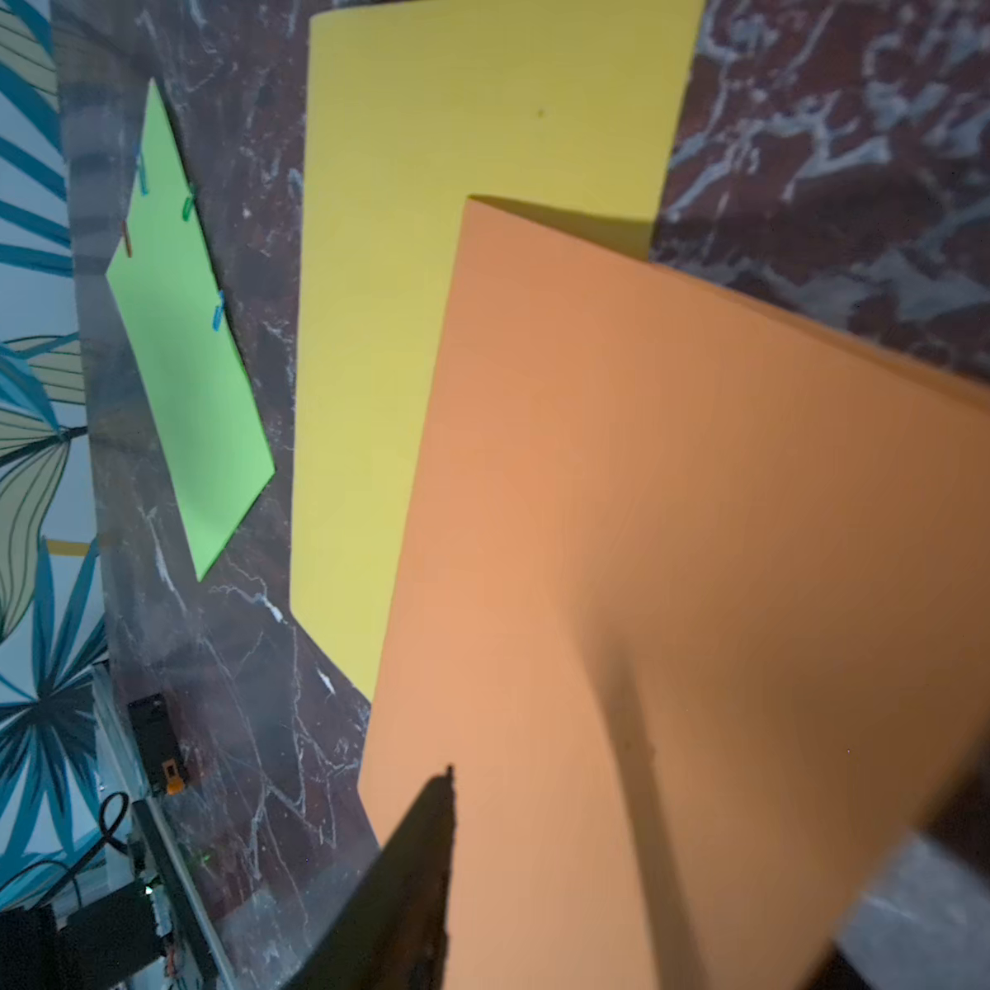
Looking from the camera, on which side of the lime green document at (162, 273) would you fail to find the orange document at (761, 554), right or left? Return JSON. Answer: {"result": "left"}
From the camera's view, is it untrue that the orange document at (761, 554) is not to the left of the lime green document at (162, 273)? Return JSON. Answer: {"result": "no"}
Suppose you tipped the photo onto its side so its top edge faced right. Which of the lime green document at (162, 273) or the orange document at (761, 554) would sit nearer the left edge? Return JSON. Answer: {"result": "the orange document"}
